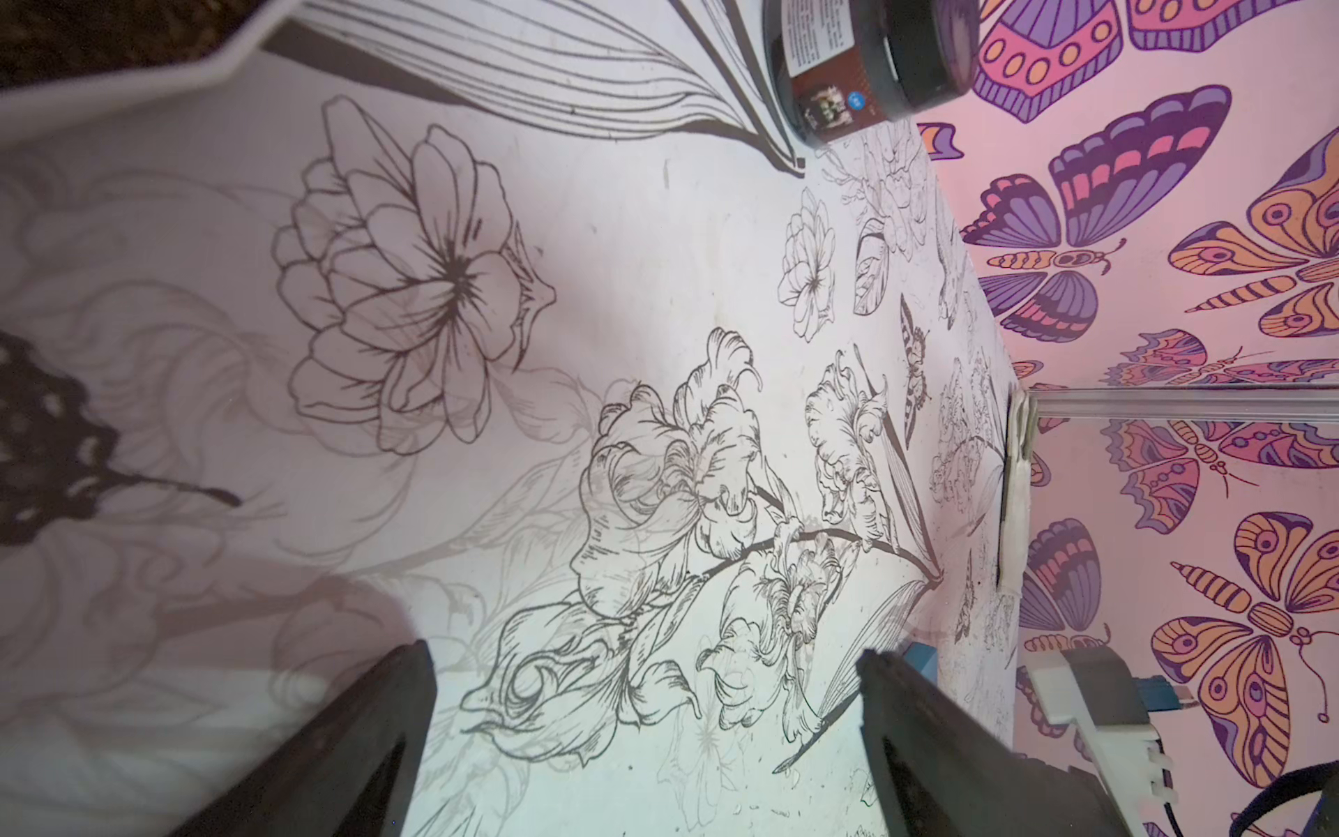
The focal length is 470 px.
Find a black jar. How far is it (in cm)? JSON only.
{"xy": [872, 62], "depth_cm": 16.7}
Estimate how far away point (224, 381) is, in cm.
7.4
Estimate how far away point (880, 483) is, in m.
0.284
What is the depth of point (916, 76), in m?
0.167
